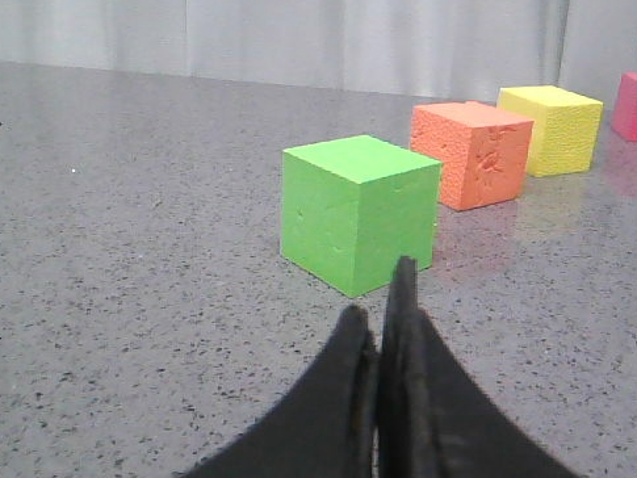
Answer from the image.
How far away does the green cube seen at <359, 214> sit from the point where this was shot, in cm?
Somewhere near 30.4 cm.

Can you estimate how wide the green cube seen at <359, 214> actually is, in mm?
I'd put it at 83 mm.

